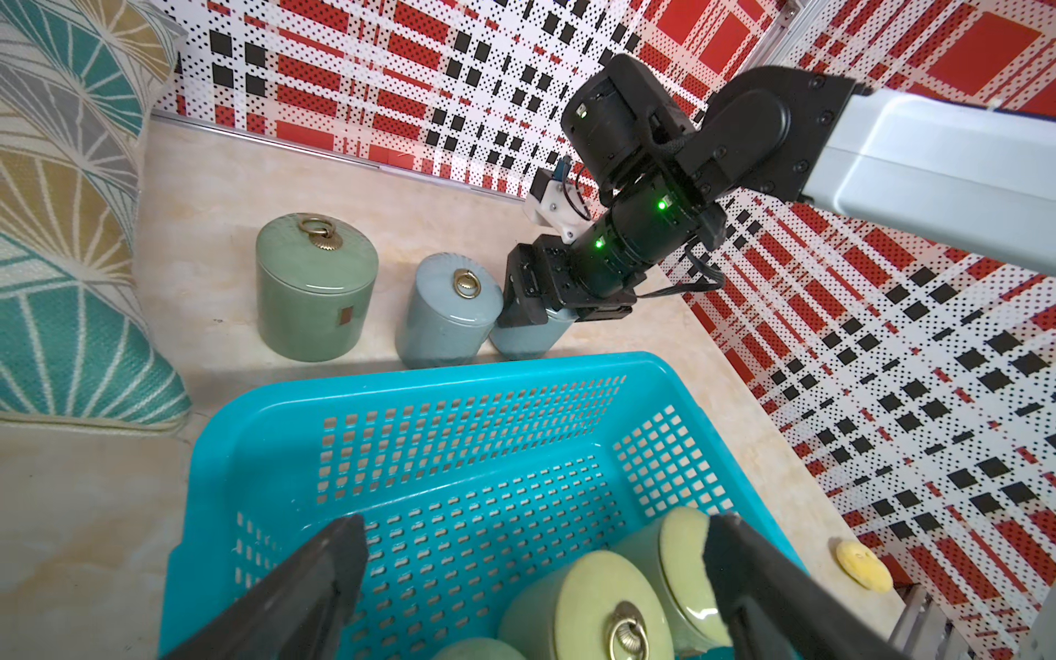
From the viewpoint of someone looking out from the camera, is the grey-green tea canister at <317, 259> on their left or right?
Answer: Left.
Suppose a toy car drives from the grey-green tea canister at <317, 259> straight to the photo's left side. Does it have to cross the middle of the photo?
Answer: No.
